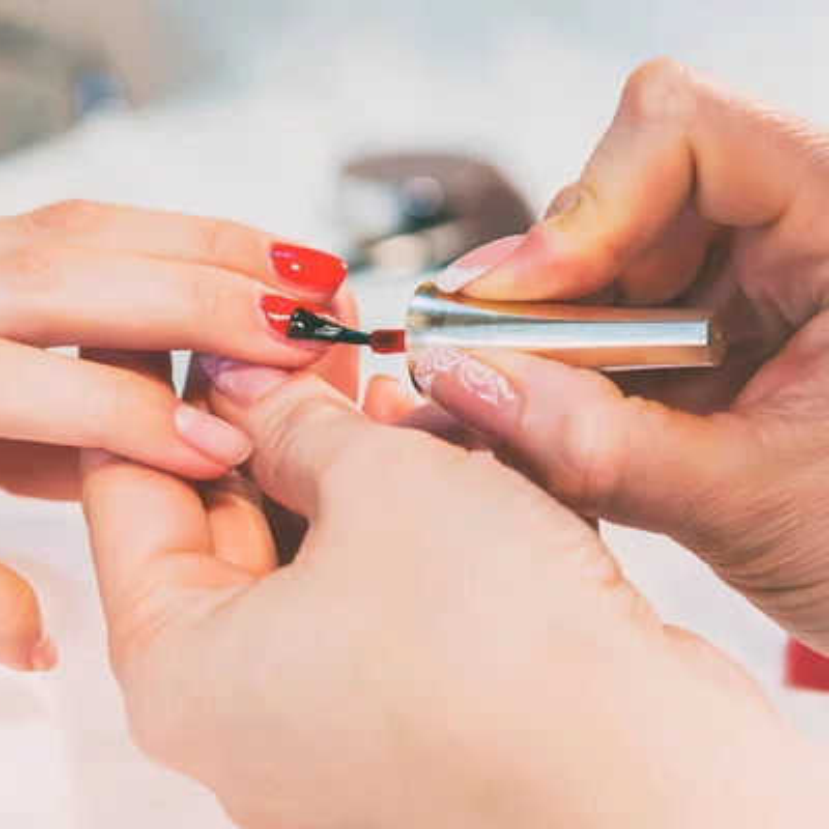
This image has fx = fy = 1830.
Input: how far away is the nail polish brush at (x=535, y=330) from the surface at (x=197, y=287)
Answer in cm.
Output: 5.7 centimetres
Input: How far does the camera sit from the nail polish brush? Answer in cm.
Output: 27.6 centimetres
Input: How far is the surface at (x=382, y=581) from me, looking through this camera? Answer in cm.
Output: 23.1 centimetres
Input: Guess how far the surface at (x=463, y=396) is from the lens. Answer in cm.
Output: 27.6 centimetres
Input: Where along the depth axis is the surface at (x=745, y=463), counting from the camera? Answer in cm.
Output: 27.6 centimetres
